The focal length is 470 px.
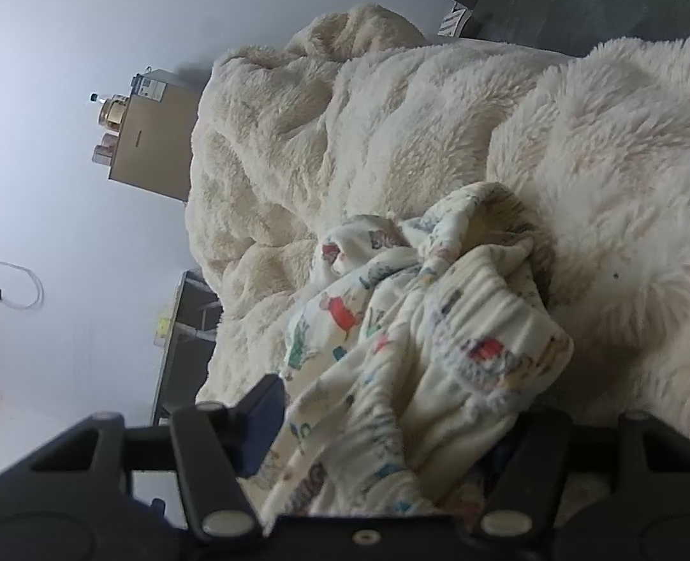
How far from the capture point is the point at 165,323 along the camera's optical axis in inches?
80.75

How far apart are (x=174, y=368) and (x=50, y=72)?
58.08 inches

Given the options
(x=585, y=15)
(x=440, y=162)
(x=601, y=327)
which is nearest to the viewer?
(x=601, y=327)

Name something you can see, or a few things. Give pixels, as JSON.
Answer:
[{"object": "garment", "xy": [416, 319]}]

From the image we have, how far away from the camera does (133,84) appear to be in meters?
1.36

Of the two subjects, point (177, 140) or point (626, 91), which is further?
point (177, 140)

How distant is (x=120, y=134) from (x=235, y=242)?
1098mm

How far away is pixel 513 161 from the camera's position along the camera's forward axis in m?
0.20

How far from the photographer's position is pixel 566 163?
16.5 centimetres

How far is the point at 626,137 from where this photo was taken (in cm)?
14.7

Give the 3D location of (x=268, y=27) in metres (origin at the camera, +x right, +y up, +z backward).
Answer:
(-0.308, 0.986, -1.652)

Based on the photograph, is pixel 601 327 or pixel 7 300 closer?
pixel 601 327

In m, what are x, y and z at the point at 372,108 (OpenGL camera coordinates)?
(0.021, 0.140, -0.366)

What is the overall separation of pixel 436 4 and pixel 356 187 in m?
1.73

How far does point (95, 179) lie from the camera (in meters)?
1.87

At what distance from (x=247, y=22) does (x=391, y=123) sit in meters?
1.66

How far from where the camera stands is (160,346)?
2335 mm

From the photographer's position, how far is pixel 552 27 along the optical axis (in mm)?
1113
